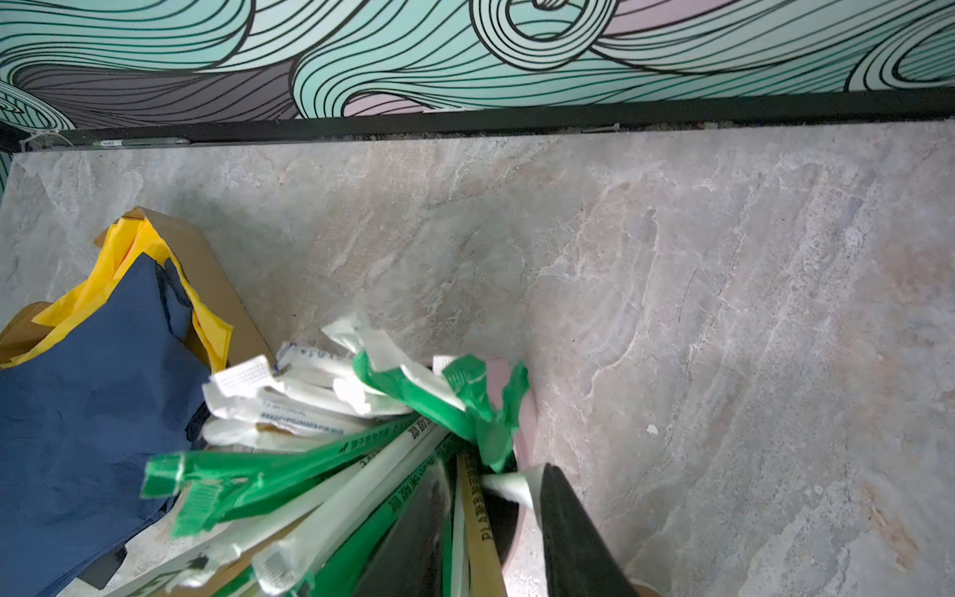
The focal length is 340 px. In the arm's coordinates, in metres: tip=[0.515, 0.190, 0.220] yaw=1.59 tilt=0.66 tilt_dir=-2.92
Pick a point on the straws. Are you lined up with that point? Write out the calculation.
Straws: at (320, 454)
Where the gripper would land, going straight down: (525, 399)
Offset right in the picture ≈ -0.069 m
Offset up in the picture ≈ -0.001 m
Picture right, in the arm's axes = (cos(yaw), sin(yaw)) = (cos(1.59), sin(1.59)) = (-0.019, 1.000)
Picture up, in the arm's axes = (-sin(yaw), cos(yaw)) = (-1.000, -0.019)
Move = offset right · picture right + offset up · picture up = -0.069 · (-0.019, 1.000) + (-0.001) · (-1.000, -0.019) = (0.002, -0.069) m
Target = tip + move = (0.515, 0.190) + (0.002, -0.069) = (0.517, 0.121) m
Length of the move = √(0.002² + (-0.069)²) = 0.069 m
Lined up (within 0.02 m)? 0.069 ≥ 0.02, so no
